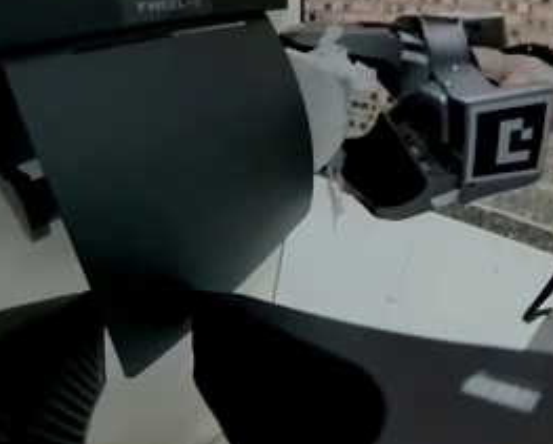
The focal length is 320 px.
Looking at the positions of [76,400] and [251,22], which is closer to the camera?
[76,400]

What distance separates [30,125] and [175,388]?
0.497 meters

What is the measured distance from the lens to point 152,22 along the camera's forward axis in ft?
0.288

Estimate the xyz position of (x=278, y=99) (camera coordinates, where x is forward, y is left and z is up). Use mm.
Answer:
(131, -3, 50)

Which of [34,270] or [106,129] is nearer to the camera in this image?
[106,129]

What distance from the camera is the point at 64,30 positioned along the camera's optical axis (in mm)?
61

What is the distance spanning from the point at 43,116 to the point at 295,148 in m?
0.107

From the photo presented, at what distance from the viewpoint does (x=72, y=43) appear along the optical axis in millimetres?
69

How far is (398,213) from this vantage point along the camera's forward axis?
0.769 feet

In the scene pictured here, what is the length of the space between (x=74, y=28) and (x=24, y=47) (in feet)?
0.063

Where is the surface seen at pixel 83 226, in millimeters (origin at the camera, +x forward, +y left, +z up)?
(79, 53, -4)

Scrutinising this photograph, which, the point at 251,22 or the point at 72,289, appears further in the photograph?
the point at 72,289

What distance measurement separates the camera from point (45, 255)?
7.38 inches

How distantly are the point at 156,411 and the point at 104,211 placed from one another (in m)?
0.492

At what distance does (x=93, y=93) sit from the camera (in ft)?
0.244

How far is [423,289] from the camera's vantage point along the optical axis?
4.779ft

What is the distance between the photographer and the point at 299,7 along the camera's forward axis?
13.32 inches

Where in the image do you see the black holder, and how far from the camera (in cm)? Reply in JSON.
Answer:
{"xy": [85, 1], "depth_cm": 5.9}
